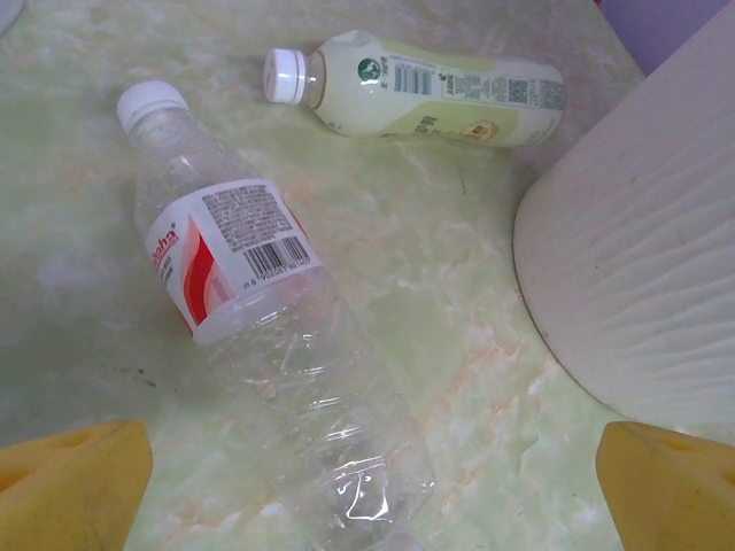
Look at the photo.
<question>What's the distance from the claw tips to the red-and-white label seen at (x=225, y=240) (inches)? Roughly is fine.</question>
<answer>About 4 in.</answer>
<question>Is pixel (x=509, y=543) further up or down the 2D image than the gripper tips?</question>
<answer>Down.</answer>
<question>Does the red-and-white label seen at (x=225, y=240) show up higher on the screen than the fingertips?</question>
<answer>Yes.</answer>
